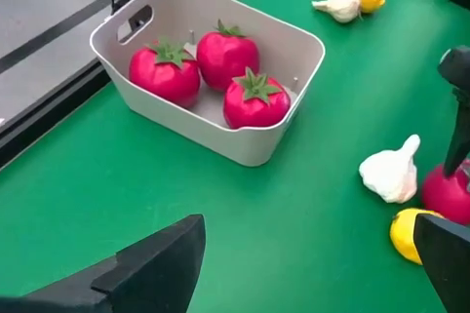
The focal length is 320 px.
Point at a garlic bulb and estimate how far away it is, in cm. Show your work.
Pixel: (387, 170)
Edge pixels: (386, 150), (410, 198)
Size in the image = √((410 - 386)² + (198 - 150)²) = 54 px
True size ≈ 5.5 cm
Distance = focal length × true size / size in the image = 320 × 5.5 / 54 = 32.6 cm
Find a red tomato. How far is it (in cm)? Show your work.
Pixel: (164, 72)
Edge pixels: (156, 94), (181, 45)
Size in the image = √((181 - 156)² + (94 - 45)²) = 55 px
True size ≈ 5.7 cm
Distance = focal length × true size / size in the image = 320 × 5.7 / 55 = 33.2 cm
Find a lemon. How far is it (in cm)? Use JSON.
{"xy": [402, 225], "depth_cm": 29.9}
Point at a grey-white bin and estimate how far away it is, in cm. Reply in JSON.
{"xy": [292, 49], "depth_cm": 34.7}
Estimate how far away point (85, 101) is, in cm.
34.6
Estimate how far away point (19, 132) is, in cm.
29.9
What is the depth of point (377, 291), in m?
0.298
